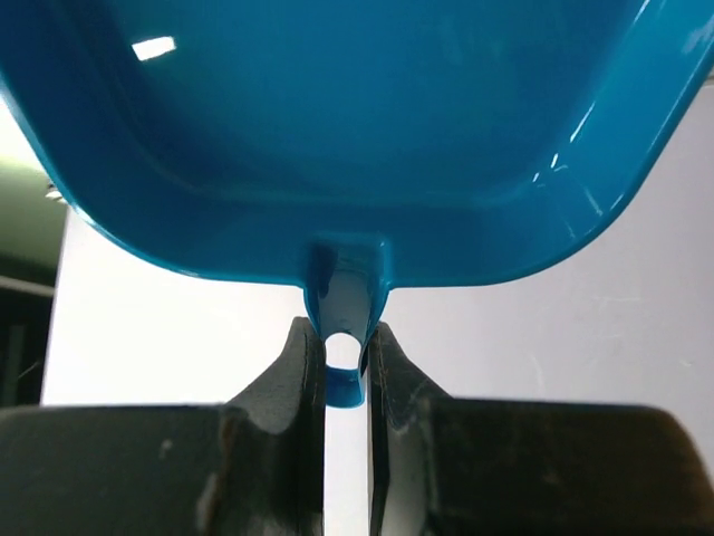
The spot at pixel (513, 169) vs the spot at pixel (575, 374): is the first one farther from the camera?
No
i need the depth for the spot at pixel (373, 64)
Use inches. Tell me briefly.
About 3.8 in.
Tell me how far it is between the spot at pixel (513, 169) and the spot at pixel (373, 64). Use inches. Tell me briefly.
Around 1.7 in, point to point.
Estimate the distance between the camera and the spot at pixel (312, 212). Use inches. Tell me briefly.
It's roughly 4.5 in from the lens.
Estimate how far from the lens the spot at pixel (140, 102) is. Use inches. Tell me briefly.
4.0 in, roughly.
Camera-to-spot at pixel (418, 179) range (inches)? Tell me briefly.
The camera is 4.4 in from the spot at pixel (418, 179).
depth of the spot at pixel (268, 98)
Use inches. Tell me briefly.
4.0 in from the camera.
Next, the distance between the spot at pixel (418, 179) and the spot at pixel (575, 374). Use inches. Tell me briefly.
Roughly 15.7 in.
